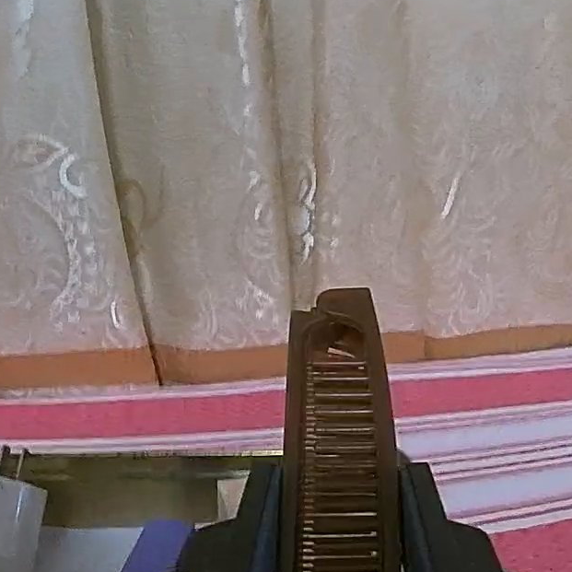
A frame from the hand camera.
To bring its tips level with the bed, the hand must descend 108 mm.
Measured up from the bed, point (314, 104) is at 200 mm.
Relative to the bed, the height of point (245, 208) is 131 mm.
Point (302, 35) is 248 mm above the bed.
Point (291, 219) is 121 mm above the bed.
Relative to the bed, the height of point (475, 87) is 216 mm.
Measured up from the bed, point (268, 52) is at 236 mm.
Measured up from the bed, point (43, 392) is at 0 mm.
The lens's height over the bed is 190 mm.
